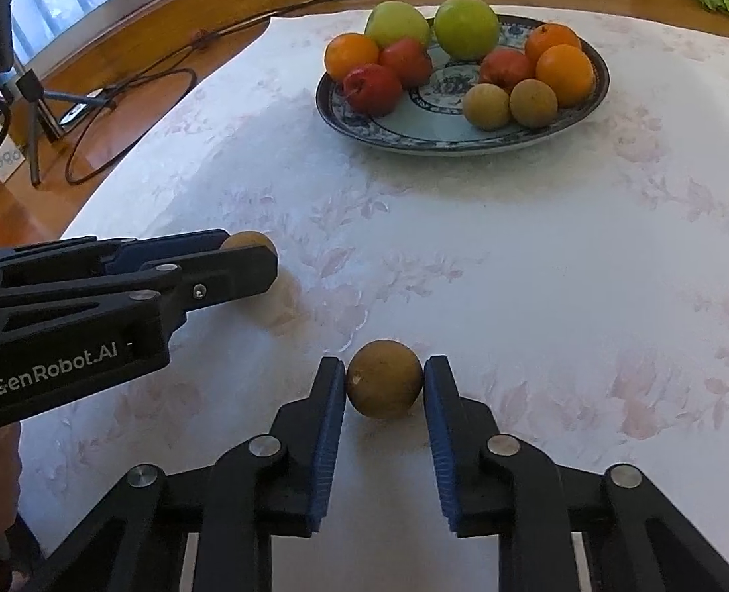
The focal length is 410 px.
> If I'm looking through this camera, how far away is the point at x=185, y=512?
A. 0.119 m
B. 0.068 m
B
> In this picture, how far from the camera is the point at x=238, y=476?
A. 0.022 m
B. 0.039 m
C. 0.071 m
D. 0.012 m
C
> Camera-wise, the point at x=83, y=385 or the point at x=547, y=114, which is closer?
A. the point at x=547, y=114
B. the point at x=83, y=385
B
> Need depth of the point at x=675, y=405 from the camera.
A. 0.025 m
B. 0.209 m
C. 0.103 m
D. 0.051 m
C
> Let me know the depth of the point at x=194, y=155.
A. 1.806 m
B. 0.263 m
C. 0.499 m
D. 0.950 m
B
